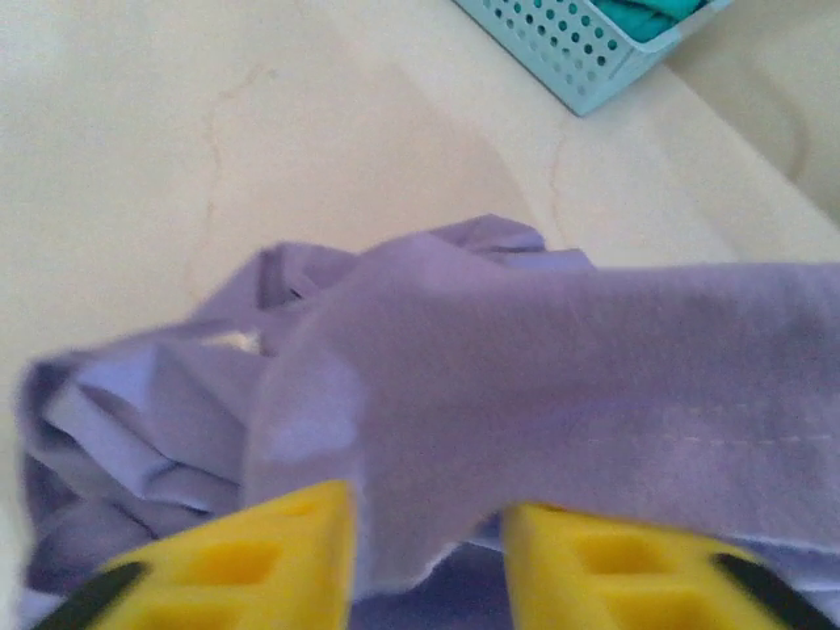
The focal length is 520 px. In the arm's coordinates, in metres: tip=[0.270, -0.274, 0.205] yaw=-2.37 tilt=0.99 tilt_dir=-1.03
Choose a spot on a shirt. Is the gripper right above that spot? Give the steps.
Shirt: pixel (551, 355)
Where the gripper would land: (308, 562)
Gap right in the picture ≈ 0.012 m
Gap up in the picture ≈ 0.020 m
Picture right, in the arm's axes = (cos(yaw), sin(yaw)) = (cos(-2.37), sin(-2.37)) = (-0.717, -0.697)
Picture up, in the arm's axes = (-sin(yaw), cos(yaw)) = (0.697, -0.717)
Move = gap right * picture right + gap up * picture up = 0.012 * (-0.717, -0.697) + 0.020 * (0.697, -0.717) = (0.005, -0.023) m
Target = tip + move = (0.270, -0.274) + (0.005, -0.023) = (0.275, -0.297) m
Length of the move = sqrt(0.005^2 + (-0.023)^2) = 0.024 m
Lined up (within 0.02 m)? 0.024 >= 0.02, so no
